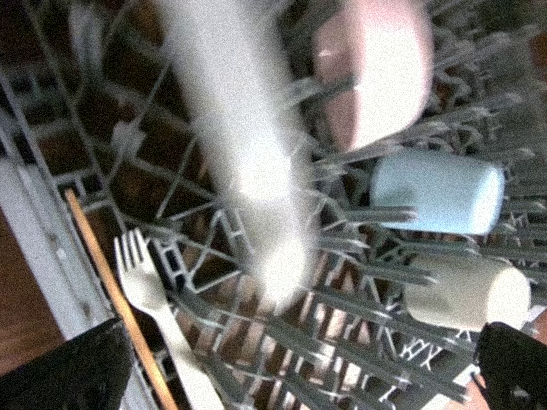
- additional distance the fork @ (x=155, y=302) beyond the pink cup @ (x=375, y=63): 4.1cm
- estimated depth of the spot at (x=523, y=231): 40.0cm
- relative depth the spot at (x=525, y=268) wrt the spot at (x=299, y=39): 11.1cm
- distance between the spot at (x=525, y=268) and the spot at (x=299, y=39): 36.3cm
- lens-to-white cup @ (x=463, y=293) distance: 29.3cm
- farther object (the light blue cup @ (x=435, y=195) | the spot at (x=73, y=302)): The light blue cup @ (x=435, y=195)
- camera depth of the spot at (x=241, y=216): 28.4cm
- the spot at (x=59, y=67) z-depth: 24.2cm
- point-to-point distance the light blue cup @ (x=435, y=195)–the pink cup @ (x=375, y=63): 12.0cm
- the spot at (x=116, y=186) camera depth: 25.5cm
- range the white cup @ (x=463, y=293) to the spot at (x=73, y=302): 27.6cm
